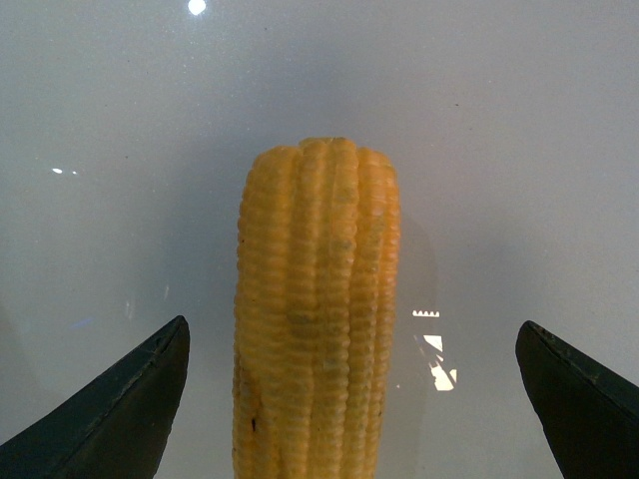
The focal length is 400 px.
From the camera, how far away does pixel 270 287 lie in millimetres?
114

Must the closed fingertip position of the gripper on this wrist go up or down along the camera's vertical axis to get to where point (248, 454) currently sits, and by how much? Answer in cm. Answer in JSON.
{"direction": "down", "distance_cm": 4.1}

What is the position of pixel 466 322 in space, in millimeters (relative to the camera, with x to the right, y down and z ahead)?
(58, 31, 157)

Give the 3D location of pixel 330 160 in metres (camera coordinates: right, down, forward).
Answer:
(0.003, -0.025, 0.116)

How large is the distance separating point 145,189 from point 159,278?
0.039m

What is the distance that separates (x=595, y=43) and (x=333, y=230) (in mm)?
134

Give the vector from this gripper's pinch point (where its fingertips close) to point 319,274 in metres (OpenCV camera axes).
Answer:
(-0.008, -0.014, 0.011)

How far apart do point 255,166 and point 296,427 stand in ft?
0.261

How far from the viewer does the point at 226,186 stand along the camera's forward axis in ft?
0.545

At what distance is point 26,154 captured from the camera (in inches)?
6.83

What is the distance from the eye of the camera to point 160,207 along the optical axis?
0.169 metres

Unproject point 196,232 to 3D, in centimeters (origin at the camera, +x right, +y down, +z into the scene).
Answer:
(-5.2, -0.5, 16.8)

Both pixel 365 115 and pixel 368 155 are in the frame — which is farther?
pixel 365 115

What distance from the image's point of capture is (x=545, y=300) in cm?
15.5

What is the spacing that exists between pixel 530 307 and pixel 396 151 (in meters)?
0.081

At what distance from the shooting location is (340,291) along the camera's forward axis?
0.366 feet

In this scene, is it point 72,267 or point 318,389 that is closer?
point 318,389

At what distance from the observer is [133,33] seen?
6.67 inches

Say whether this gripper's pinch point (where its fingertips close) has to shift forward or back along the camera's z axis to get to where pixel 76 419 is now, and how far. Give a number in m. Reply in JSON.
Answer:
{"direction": "back", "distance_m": 0.034}

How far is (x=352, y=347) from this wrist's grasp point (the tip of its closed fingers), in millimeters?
14

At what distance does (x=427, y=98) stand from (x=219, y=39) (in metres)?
0.090

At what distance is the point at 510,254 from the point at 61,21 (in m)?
0.214

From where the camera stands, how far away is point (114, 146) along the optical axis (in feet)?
0.559

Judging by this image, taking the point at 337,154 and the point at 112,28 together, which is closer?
the point at 337,154

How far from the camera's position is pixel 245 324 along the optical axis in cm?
11.9
